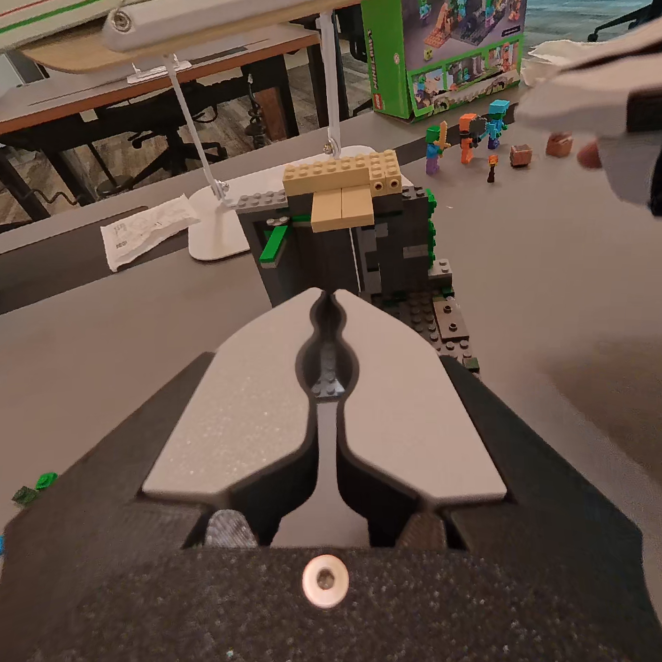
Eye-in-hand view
1. What is the Euclidean distance between point (416,300) and the partly built model seen at (350,240)? A rough figure will do.
approx. 6 cm
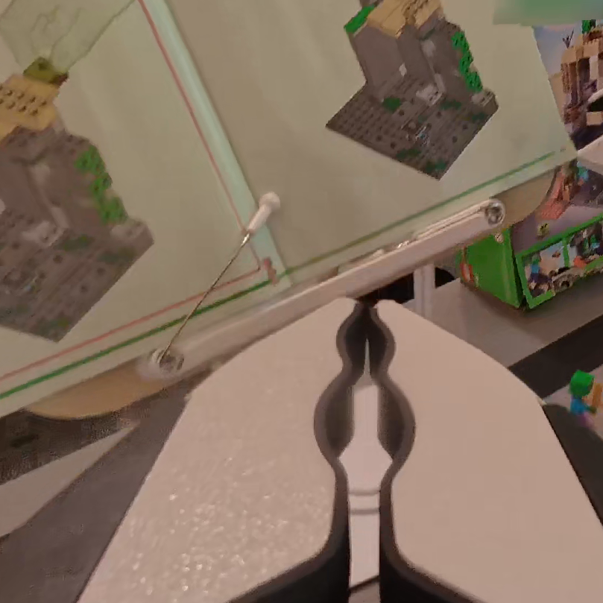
2. What is the Euclidean distance between point (296,340) and the open instruction booklet seen at (137,129)? A rough figure will do.
approx. 20 cm
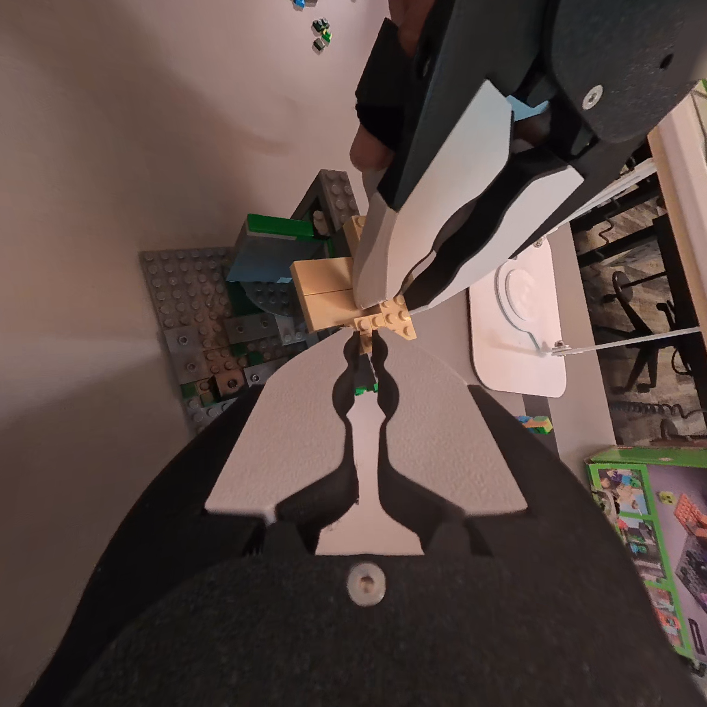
3. What is the Euclidean distance between the grey baseplate seen at (183,288) and point (223,56)? A rough figure will do.
approx. 19 cm
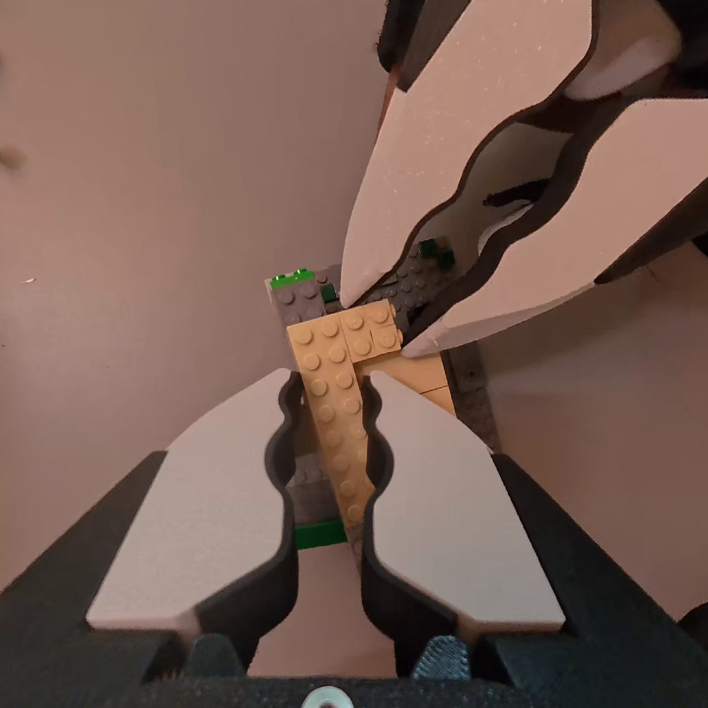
4. What is the Euclidean distance between the grey tabletop seen at (159,134) and the tan studded plastic lego plate seen at (336,411)? A rough figure will do.
approx. 18 cm
